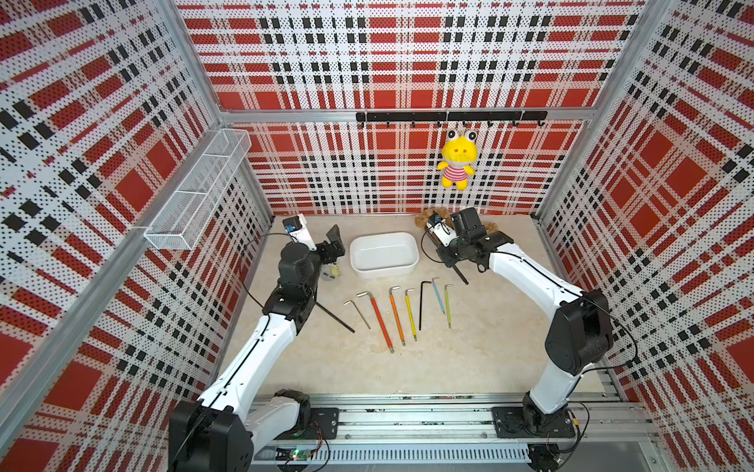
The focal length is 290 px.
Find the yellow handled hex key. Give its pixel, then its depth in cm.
(410, 310), 95.5 cm
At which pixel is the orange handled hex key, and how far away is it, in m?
(396, 315), 0.943 m
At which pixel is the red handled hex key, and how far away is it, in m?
(376, 308), 0.957 m
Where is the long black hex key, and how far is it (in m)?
(317, 303), 0.977 m
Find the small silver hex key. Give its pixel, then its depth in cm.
(350, 301), 97.7 cm
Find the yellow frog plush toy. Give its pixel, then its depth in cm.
(459, 150), 92.9 cm
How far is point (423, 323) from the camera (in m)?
0.929
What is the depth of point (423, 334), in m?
0.913
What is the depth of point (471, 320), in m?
0.938
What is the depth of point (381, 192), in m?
1.220
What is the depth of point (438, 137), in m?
1.007
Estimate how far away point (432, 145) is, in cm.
103.7
